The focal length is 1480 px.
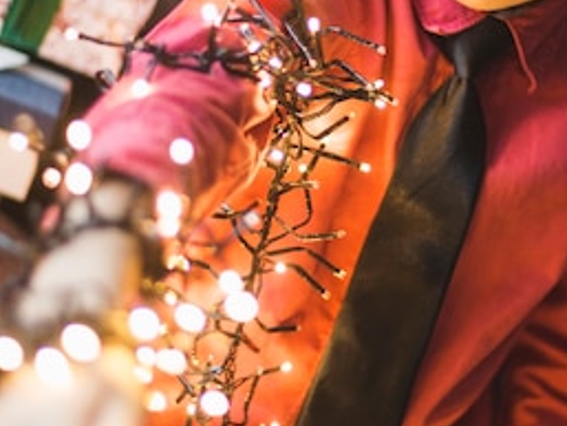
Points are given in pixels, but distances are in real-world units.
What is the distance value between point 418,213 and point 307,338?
0.12 m

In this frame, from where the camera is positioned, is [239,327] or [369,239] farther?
[369,239]

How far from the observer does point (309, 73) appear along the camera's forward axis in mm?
814

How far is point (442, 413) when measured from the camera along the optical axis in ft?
3.64

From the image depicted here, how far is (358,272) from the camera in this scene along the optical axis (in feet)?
3.34

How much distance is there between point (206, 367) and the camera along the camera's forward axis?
842mm

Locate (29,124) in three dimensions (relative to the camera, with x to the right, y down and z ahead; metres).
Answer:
(-0.20, -0.07, 1.15)

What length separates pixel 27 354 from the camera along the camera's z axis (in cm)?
77

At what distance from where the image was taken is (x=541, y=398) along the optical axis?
116 centimetres

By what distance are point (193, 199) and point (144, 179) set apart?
0.15ft

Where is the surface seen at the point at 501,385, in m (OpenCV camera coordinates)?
(0.18, 0.14, 1.20)

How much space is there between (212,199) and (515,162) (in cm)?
27

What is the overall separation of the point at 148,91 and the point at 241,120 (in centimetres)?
6

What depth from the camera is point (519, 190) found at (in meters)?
1.05

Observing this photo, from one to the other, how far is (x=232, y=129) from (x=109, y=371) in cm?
19

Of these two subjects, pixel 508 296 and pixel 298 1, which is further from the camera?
pixel 508 296

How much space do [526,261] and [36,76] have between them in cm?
42

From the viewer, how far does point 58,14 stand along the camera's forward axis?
1.20 m

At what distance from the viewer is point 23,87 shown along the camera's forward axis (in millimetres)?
1171

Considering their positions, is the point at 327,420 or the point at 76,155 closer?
the point at 76,155

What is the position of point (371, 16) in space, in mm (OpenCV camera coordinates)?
(60, -132, 995)
